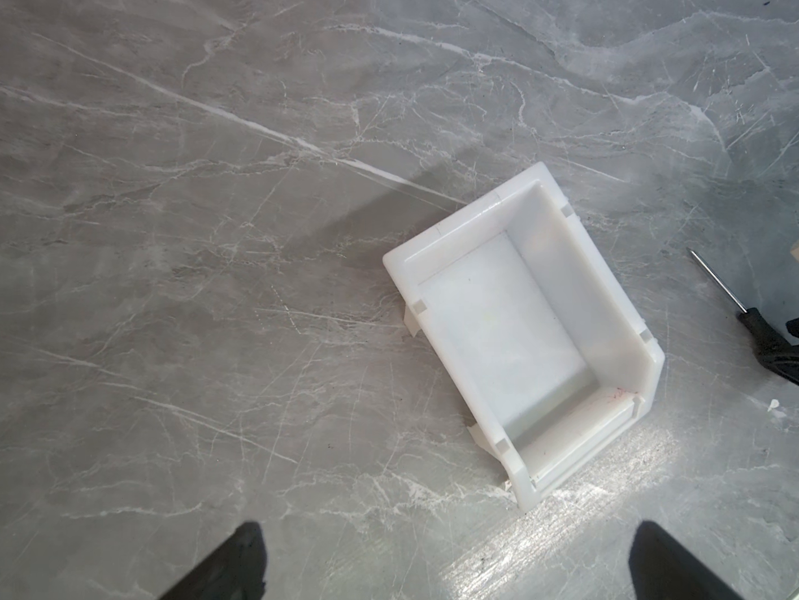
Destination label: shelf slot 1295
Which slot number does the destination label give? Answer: The destination label gives slot 1295.
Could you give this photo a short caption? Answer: Empty container on a marbled surface
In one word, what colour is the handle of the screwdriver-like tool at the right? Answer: Black
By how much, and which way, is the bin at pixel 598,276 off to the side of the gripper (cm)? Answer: right: 9.5 centimetres
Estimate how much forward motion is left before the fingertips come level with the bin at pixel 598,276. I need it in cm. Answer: about 16.7 centimetres
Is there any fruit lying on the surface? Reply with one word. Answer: No
